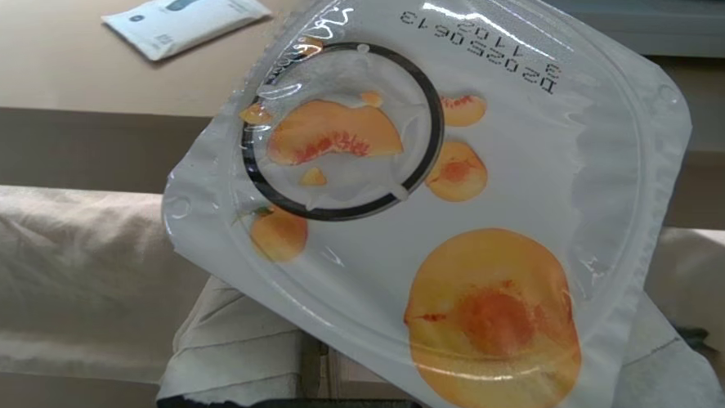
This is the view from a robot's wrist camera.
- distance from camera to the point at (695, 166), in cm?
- 40.1 cm
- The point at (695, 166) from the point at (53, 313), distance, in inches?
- 32.8 in
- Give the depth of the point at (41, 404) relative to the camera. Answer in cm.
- 93.6 cm
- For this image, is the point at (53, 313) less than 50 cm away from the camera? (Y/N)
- N
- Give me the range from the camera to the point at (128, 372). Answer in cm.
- 79.1 cm
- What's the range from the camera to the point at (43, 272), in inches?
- 29.9 in
